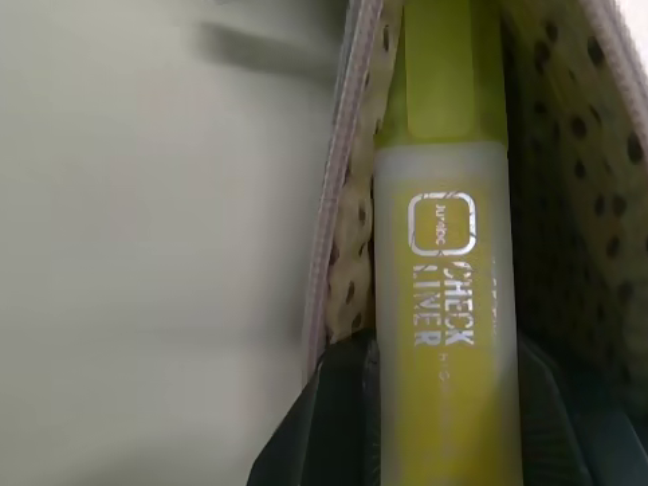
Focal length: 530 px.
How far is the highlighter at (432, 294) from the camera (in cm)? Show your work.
Physical size ≈ 2.3 cm
Edge pixels: (376, 296), (513, 292)
Size in the image = √((513 − 376)² + (296 − 292)²) = 137 px
Distance = focal length × physical size ÷ size in the image = 530 × 2.3 ÷ 137 = 8.9 cm
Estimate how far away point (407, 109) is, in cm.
9.0
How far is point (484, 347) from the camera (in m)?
0.085
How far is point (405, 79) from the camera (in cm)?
9.0
